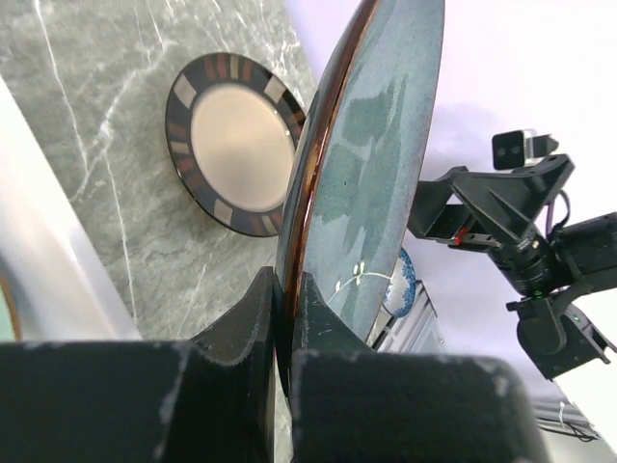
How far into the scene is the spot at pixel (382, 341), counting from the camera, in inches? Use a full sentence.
Along the camera's viewing axis, the spot at pixel (382, 341) is 25.2 in out.
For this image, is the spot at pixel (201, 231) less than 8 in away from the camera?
No.
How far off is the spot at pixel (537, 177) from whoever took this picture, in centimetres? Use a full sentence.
The distance between the lens and the spot at pixel (537, 177) is 32.4 cm.
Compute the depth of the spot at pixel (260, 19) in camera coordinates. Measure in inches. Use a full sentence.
From the lens, the spot at pixel (260, 19) is about 21.9 in away.
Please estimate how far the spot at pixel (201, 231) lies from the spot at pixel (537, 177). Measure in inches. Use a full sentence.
The spot at pixel (537, 177) lies at a distance from the spot at pixel (201, 231) of about 13.3 in.
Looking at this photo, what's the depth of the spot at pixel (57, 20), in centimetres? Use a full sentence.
From the lens, the spot at pixel (57, 20) is about 35.3 cm away.
